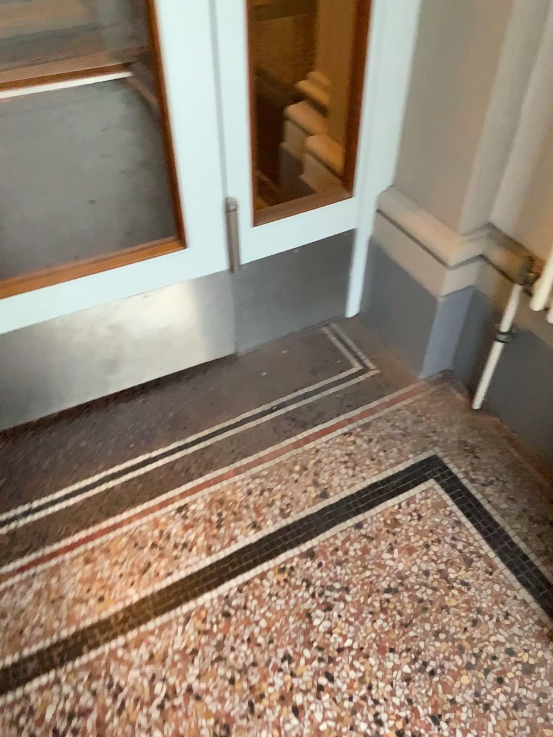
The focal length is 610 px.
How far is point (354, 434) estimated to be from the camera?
1.59 metres

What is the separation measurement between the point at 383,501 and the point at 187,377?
0.64 metres

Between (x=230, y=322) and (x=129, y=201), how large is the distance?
0.96 metres

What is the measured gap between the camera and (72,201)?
237 centimetres

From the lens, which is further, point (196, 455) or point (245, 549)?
point (196, 455)

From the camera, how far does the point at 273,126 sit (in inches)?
84.7

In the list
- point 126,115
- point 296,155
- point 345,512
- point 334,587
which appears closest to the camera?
point 334,587

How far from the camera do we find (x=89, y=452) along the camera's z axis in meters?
1.55

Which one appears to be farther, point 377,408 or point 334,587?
point 377,408

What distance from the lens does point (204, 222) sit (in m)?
1.44

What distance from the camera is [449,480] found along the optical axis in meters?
1.49

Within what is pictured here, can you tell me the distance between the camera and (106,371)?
1.62 m

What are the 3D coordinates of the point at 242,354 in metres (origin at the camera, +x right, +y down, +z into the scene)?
(-0.10, -0.02, 1.77)

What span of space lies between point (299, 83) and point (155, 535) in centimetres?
141

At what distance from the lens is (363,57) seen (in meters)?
1.38

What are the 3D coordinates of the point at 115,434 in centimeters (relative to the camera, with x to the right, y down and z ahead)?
(-42, 19, 159)

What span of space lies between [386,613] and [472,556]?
9.6 inches

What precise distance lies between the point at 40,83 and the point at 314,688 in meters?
3.22

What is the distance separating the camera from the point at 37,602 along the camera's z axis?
128 centimetres

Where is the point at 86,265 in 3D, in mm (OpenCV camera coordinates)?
(-433, -220, 1402)

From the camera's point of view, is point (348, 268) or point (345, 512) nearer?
point (345, 512)

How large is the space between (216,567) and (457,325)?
87 centimetres

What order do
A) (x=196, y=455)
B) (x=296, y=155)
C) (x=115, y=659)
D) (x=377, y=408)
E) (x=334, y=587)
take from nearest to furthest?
(x=115, y=659), (x=334, y=587), (x=196, y=455), (x=377, y=408), (x=296, y=155)
